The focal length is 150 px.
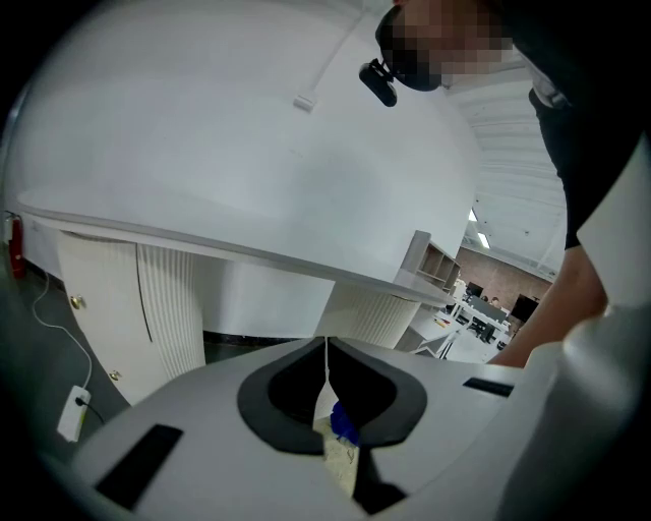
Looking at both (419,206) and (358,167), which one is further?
(419,206)

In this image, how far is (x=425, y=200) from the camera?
3.264 ft

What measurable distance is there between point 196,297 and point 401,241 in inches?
44.60

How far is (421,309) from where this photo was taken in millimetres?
1348

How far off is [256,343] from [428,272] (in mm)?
1410

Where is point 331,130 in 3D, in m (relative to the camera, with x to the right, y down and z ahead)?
(0.028, -0.635, 0.605)

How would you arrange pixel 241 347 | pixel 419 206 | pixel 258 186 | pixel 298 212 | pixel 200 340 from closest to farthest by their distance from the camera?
pixel 200 340 < pixel 258 186 < pixel 298 212 < pixel 241 347 < pixel 419 206

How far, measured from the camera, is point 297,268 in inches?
7.99

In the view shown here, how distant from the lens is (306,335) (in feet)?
3.247

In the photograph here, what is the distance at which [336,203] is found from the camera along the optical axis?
743mm

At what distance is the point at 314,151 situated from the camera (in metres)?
0.617

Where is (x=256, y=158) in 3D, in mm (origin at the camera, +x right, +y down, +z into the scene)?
(-286, -438, 540)

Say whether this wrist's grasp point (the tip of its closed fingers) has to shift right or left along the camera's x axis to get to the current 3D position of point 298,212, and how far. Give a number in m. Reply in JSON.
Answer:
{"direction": "left", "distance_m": 0.132}

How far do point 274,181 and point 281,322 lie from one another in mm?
759

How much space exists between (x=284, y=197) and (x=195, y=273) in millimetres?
479

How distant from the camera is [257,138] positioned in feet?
1.675

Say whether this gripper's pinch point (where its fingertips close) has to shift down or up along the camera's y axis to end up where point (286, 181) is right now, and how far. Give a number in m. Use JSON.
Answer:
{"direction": "up", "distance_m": 0.412}

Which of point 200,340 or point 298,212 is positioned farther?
point 298,212

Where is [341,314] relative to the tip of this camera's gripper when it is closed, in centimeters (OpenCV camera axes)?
(4.0, 10.3, 33.6)

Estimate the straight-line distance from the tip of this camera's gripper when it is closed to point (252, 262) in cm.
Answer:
13.0

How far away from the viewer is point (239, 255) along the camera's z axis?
16.8cm

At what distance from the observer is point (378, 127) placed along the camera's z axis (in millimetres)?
677

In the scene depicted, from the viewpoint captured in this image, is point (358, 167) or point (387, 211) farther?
point (387, 211)

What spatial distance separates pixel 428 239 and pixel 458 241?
0.941 metres

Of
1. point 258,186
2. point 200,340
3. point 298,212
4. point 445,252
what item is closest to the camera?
point 200,340

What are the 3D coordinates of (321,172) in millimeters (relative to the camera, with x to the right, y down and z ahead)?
(-16, -428, 665)

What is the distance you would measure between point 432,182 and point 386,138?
0.553 m
